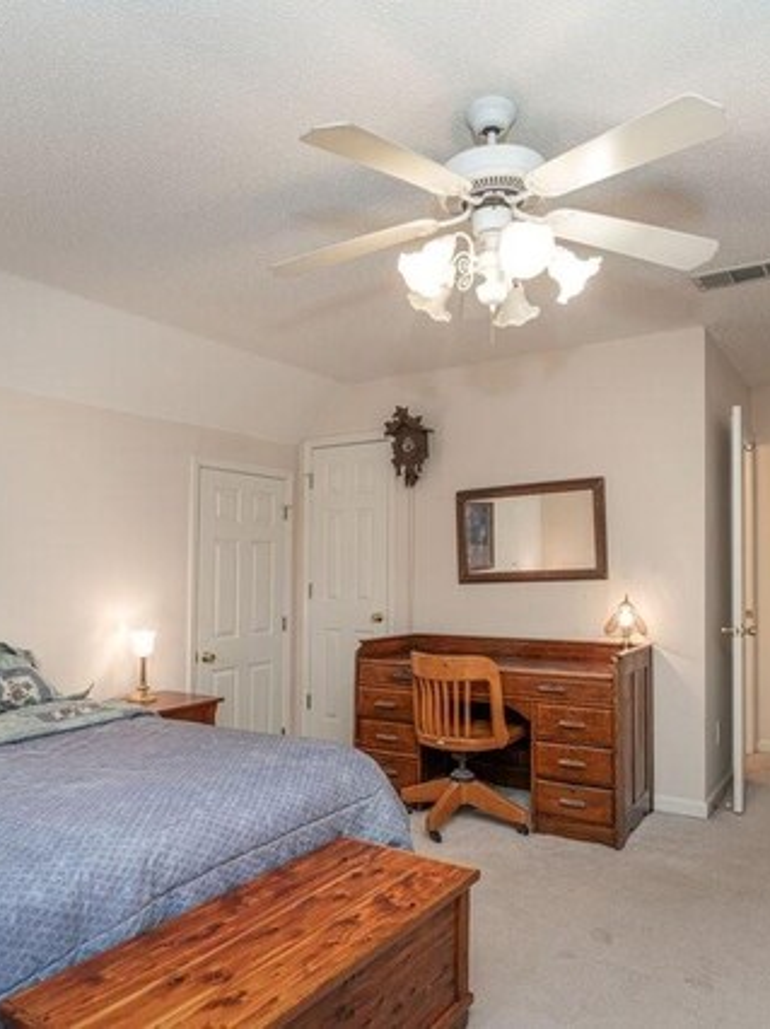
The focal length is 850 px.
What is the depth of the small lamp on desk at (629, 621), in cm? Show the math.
Edge pixels: (626, 594), (626, 646)
Real span ≈ 26.5 cm
Span in pixels = 646 - 594 = 52 px
Depth = focal length × real span / span in pixels = 850 × 26.5 / 52 = 433.2 cm
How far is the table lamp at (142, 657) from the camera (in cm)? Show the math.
Edge pixels: (142, 627), (141, 705)
Real span ≈ 37.8 cm
Span in pixels = √((142 - 141)² + (705 - 627)²) = 78 px
Depth = focal length × real span / span in pixels = 850 × 37.8 / 78 = 411.9 cm
